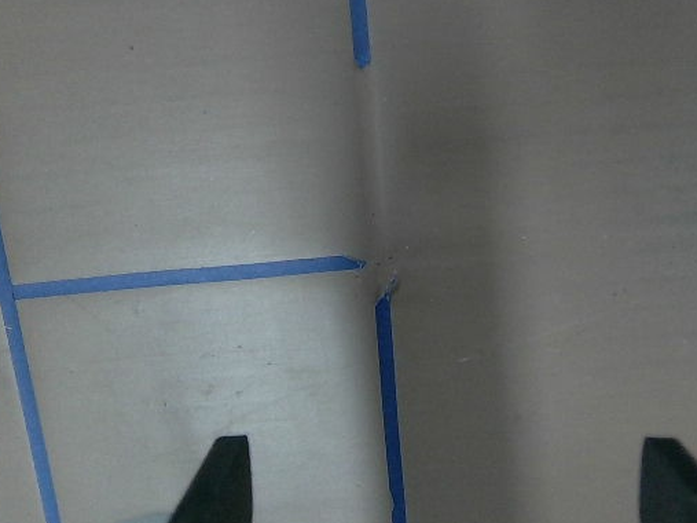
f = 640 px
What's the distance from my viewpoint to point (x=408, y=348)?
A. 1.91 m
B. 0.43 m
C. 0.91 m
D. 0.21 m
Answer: B
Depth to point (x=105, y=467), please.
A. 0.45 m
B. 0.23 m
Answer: A
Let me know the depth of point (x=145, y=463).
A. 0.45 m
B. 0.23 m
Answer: A
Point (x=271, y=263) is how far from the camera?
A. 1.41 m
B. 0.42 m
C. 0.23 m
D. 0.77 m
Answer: B
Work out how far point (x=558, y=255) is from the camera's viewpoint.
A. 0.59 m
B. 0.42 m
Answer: B
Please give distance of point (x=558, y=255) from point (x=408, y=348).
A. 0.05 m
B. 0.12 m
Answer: B
